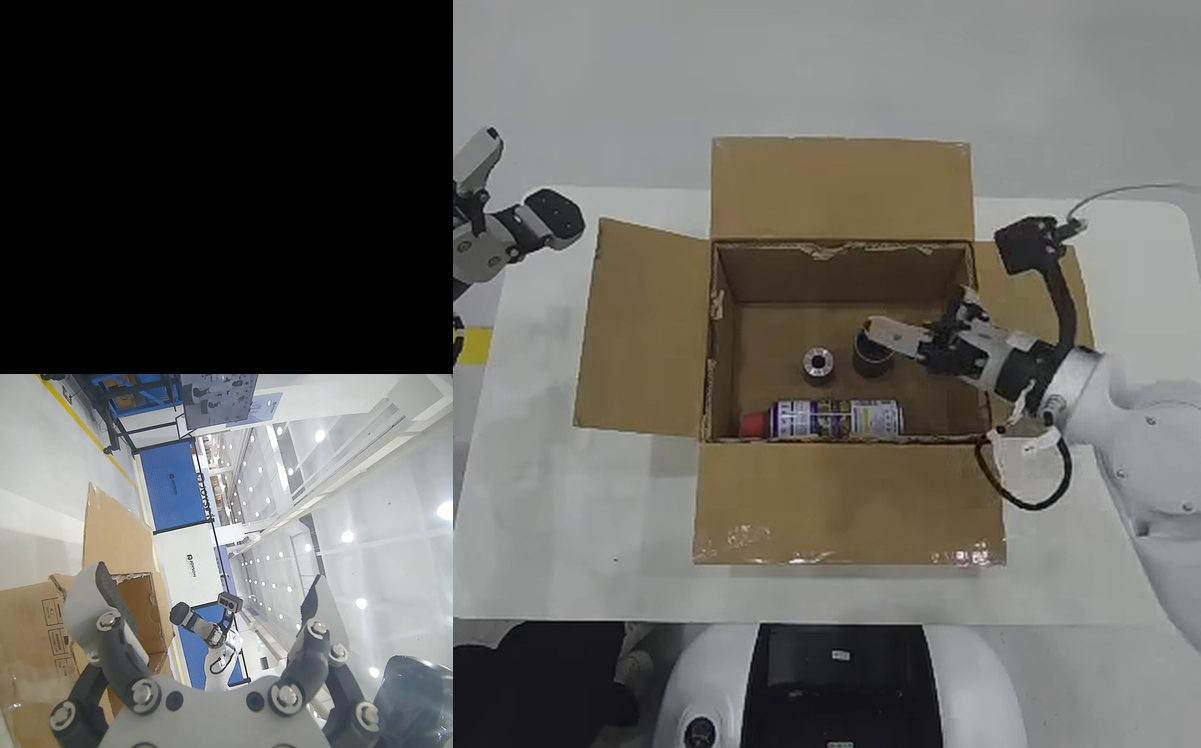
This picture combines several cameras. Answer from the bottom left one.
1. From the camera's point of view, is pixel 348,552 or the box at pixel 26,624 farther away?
pixel 348,552
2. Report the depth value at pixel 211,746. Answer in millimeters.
45 millimeters
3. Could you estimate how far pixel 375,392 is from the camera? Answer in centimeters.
304.0 centimeters
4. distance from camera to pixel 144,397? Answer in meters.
2.239 meters
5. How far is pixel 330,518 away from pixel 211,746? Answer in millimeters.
5816 millimeters
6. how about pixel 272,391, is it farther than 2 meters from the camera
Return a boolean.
true
